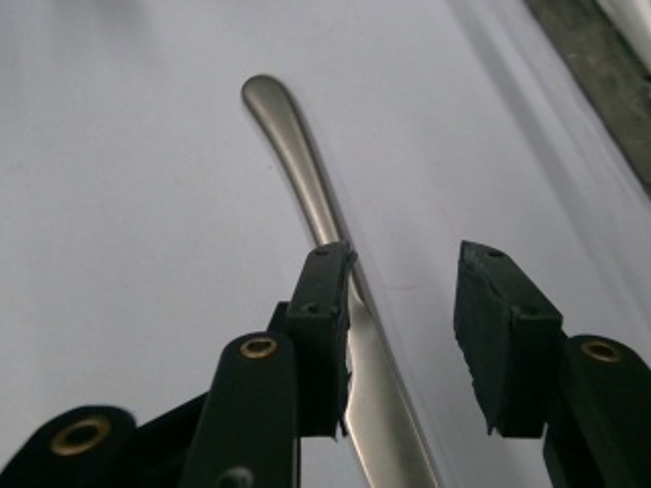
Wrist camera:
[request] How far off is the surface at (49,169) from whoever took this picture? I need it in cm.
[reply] 19.2 centimeters.
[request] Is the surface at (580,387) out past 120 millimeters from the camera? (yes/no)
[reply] No.
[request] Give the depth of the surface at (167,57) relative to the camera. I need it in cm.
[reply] 20.4 centimeters.
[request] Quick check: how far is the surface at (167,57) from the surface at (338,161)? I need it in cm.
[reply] 9.5 centimeters.
